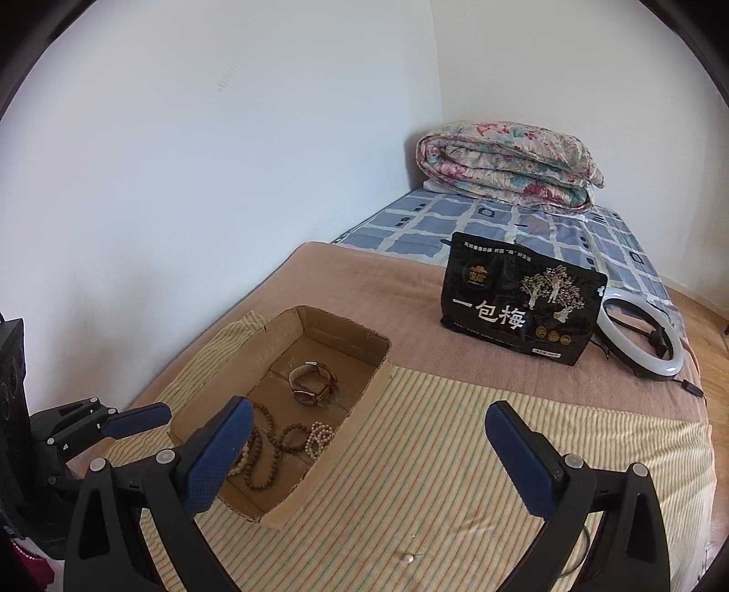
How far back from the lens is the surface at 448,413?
31.5 centimeters

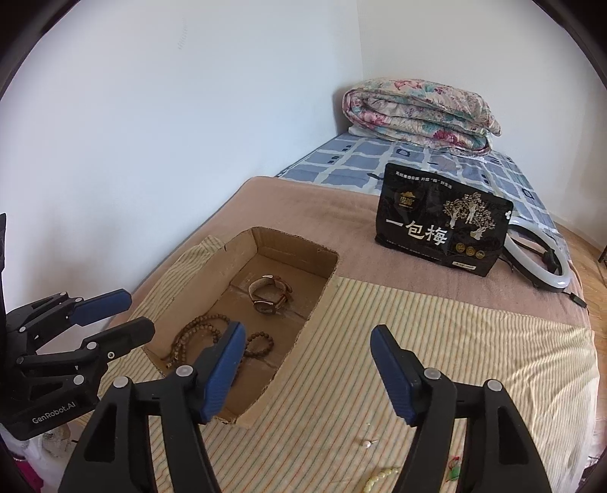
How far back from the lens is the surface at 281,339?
29.6 centimeters

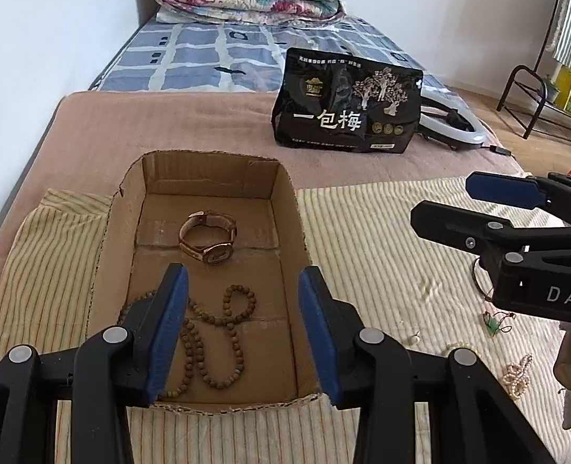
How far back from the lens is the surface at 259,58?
74.0 centimeters

